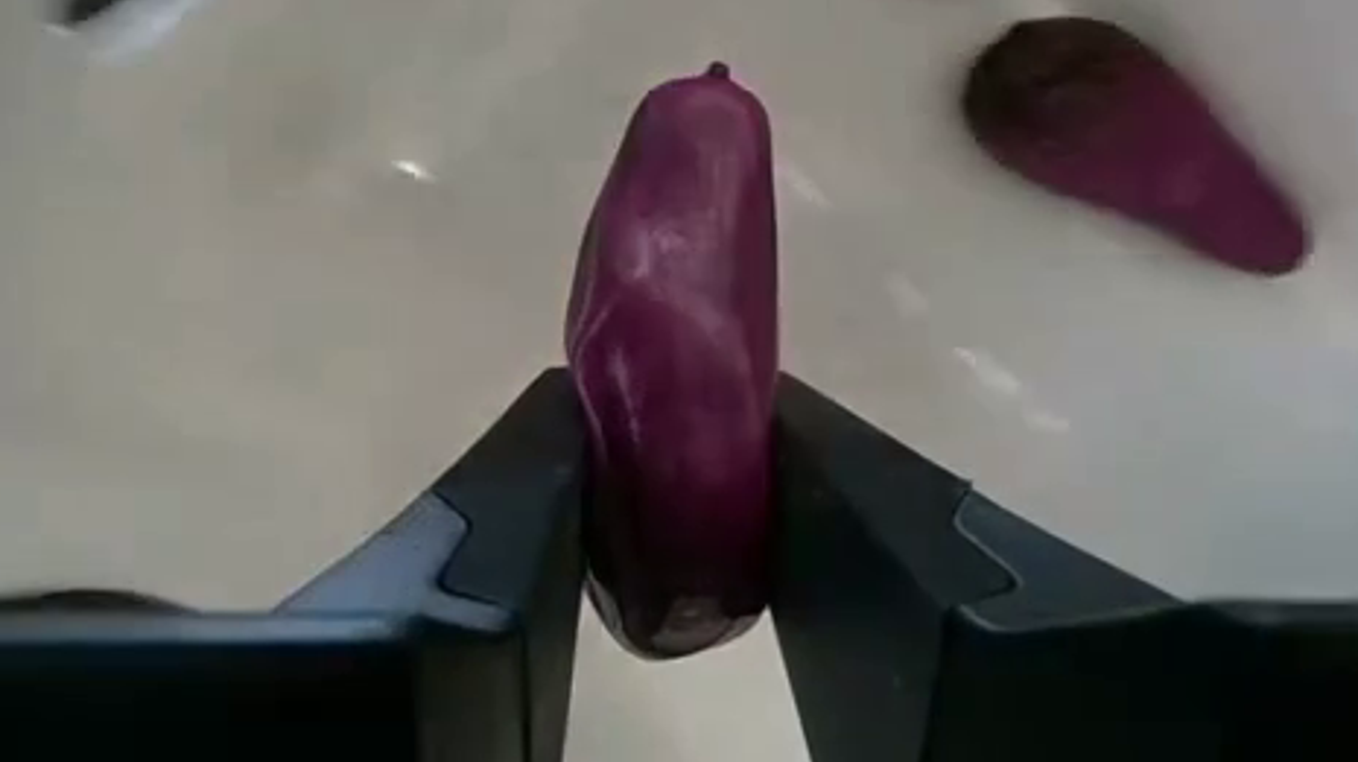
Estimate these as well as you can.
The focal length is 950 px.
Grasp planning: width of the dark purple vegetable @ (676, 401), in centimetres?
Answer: 2.0 centimetres
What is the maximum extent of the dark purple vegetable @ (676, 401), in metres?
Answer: 0.060 metres
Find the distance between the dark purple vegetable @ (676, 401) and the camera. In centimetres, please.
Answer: 8.6 centimetres
